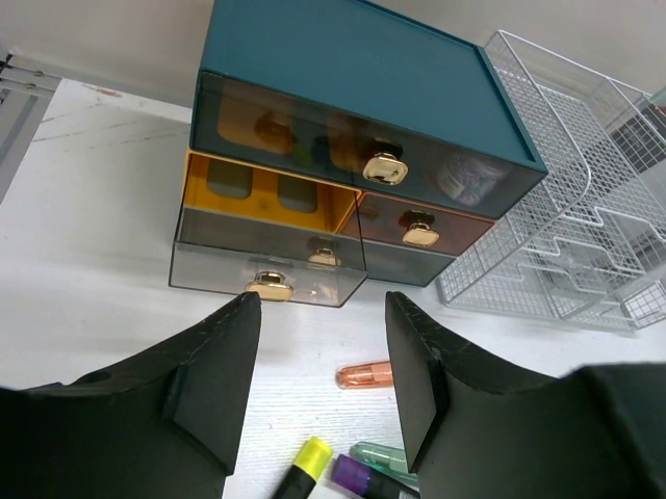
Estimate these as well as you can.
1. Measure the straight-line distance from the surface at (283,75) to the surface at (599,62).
56.1 cm
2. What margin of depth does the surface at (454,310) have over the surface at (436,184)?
17.0 cm
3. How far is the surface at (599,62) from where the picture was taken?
62.0 cm
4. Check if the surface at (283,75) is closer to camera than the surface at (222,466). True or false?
false
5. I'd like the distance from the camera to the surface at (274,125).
33.0 cm
